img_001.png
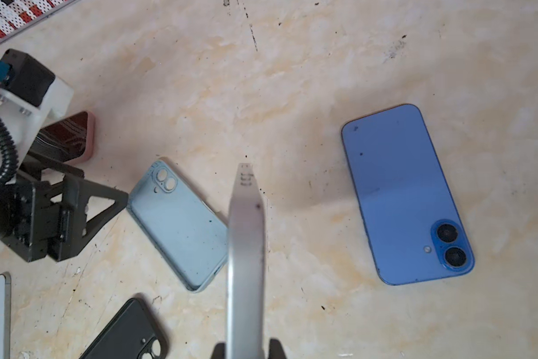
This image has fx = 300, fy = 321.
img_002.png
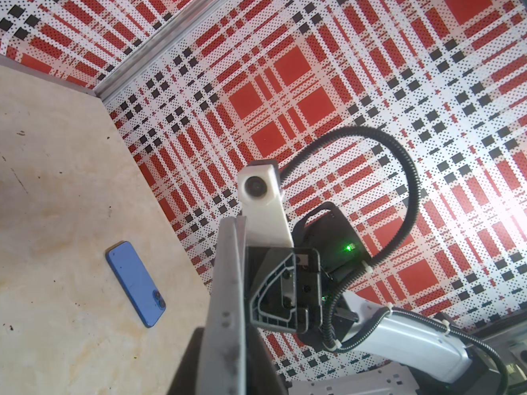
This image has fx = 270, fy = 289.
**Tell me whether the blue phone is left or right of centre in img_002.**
left

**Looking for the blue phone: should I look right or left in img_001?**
right

